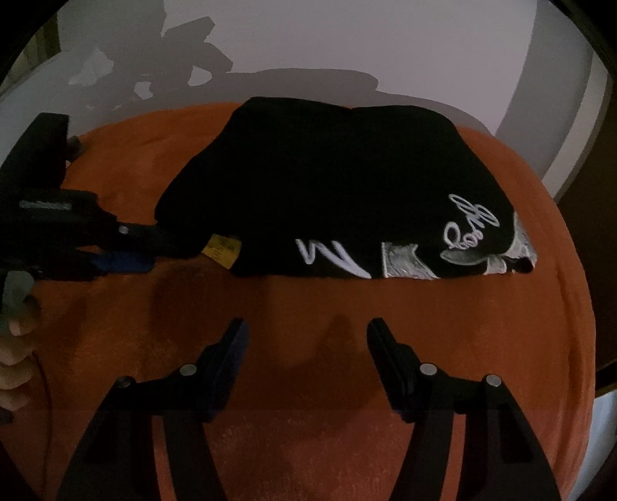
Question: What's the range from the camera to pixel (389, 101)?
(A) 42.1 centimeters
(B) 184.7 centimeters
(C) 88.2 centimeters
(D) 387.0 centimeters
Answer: (A)

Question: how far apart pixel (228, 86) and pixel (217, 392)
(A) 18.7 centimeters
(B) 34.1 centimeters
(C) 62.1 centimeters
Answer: (C)

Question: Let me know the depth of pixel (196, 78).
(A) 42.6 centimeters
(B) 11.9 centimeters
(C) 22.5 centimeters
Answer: (A)

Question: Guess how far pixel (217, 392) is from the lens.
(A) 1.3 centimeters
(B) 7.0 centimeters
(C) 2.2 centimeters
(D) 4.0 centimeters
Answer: (B)

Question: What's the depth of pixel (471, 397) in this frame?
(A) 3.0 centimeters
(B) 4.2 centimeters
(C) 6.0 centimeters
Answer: (C)

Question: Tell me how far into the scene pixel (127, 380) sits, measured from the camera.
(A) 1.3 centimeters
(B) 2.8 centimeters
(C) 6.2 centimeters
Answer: (C)

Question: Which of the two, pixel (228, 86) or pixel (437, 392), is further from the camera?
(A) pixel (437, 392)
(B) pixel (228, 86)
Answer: (B)

